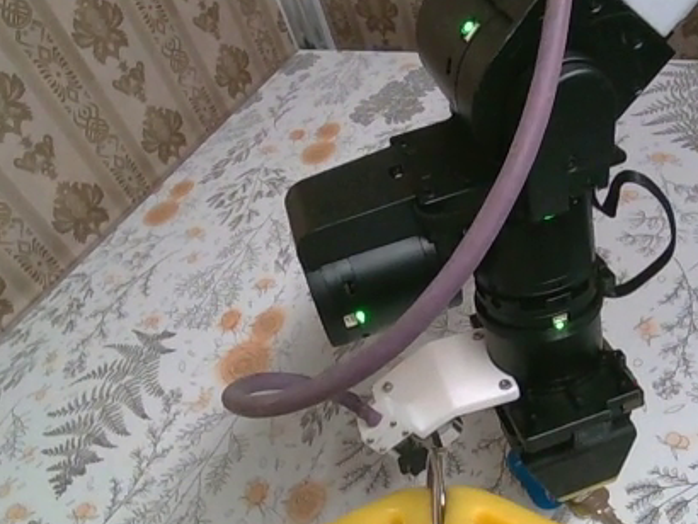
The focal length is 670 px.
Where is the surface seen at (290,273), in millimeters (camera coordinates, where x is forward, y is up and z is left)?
(609, -10, 52)

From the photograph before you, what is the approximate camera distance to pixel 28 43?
0.690m

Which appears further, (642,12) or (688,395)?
(688,395)

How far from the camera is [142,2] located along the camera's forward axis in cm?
78.2

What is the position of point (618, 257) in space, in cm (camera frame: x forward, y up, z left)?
(50.0, 0.4, -21.1)

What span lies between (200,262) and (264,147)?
18.7 centimetres

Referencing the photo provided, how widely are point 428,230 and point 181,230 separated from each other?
0.508 m

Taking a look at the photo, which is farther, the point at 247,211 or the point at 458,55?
the point at 247,211

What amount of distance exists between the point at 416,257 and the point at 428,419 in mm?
92

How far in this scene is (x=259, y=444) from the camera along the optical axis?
1.587ft

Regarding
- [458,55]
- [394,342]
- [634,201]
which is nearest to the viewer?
[394,342]

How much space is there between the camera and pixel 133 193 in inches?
31.98

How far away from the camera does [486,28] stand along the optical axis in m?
0.217

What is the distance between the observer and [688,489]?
362mm

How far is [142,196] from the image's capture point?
815 mm

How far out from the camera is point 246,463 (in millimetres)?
477

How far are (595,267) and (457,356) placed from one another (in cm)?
8.0

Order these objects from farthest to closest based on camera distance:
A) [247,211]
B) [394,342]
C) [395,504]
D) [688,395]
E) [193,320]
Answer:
[247,211], [193,320], [688,395], [394,342], [395,504]

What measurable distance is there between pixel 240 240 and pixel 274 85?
307mm

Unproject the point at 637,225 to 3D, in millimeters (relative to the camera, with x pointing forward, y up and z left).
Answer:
(517, 30, -234)

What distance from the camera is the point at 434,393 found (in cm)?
30.8

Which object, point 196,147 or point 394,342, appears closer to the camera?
point 394,342

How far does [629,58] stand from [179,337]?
0.472 meters
